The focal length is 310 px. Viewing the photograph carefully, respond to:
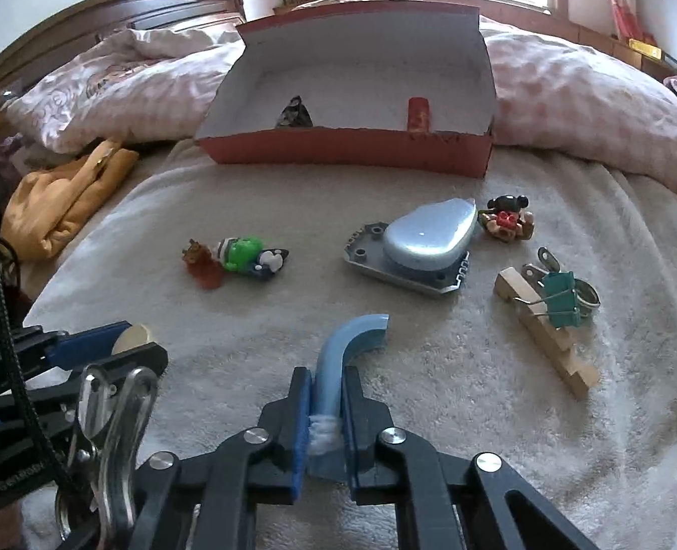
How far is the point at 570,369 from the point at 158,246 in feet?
0.946

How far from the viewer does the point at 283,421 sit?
82mm

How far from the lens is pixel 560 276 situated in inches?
4.52

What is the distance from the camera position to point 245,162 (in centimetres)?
29.4

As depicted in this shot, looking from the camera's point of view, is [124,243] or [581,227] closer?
[581,227]

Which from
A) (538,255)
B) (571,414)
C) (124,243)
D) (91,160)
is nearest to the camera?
(571,414)

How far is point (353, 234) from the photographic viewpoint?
0.183m

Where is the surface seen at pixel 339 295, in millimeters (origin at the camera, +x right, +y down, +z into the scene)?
(1, 11, 162)

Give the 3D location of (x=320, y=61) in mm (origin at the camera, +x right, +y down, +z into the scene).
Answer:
(-19, -268, 320)

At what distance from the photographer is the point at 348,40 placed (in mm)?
281

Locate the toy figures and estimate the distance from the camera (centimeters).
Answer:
(238, 257), 17.1 centimeters

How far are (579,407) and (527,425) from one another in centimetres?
3.1

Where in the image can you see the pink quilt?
(579, 91)

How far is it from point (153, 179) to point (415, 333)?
0.349m

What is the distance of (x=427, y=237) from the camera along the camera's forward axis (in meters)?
0.153

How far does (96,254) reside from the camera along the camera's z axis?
0.240 m

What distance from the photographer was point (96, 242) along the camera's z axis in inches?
10.15

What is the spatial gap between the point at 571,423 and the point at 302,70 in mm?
430

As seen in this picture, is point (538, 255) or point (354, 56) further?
point (354, 56)
